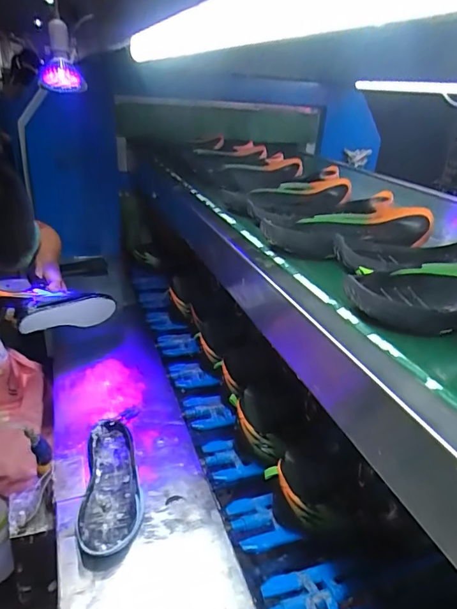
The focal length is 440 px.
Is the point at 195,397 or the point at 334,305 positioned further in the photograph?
the point at 195,397

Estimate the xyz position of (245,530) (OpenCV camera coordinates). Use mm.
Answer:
(27, 362, 711)

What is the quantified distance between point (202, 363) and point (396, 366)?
75.6 cm

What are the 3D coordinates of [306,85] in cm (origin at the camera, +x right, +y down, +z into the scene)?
(27.8, -78.4, 159.0)

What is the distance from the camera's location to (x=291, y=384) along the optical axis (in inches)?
31.39

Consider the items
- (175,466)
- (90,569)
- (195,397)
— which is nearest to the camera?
(90,569)

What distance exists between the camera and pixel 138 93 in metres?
1.45

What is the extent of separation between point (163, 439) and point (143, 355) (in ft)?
0.98

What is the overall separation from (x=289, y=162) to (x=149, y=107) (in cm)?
69.3

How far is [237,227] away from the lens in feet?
2.61

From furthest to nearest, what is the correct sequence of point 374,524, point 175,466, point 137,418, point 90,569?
point 137,418 → point 175,466 → point 374,524 → point 90,569

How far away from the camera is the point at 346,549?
0.67 meters

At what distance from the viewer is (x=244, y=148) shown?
1.37m

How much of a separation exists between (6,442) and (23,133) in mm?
923

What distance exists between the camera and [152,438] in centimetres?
83.5

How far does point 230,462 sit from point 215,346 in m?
0.29

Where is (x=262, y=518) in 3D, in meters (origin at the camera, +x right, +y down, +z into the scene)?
(0.055, 0.352, 0.731)

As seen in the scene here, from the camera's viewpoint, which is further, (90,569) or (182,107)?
(182,107)

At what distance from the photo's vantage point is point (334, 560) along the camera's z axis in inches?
26.16

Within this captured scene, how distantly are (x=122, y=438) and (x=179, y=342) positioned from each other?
43.1 centimetres

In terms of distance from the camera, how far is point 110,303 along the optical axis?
1.05m

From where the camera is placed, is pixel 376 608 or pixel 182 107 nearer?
pixel 376 608

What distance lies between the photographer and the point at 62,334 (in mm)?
1281
